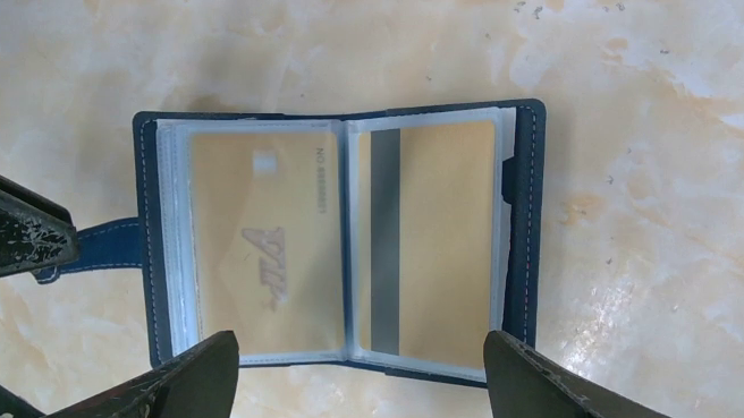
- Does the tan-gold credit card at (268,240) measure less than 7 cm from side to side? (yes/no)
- yes
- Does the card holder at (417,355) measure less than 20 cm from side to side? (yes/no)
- yes
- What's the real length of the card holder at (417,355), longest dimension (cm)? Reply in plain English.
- 13.9 cm.
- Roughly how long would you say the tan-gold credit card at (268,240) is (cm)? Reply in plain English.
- Approximately 8.3 cm.
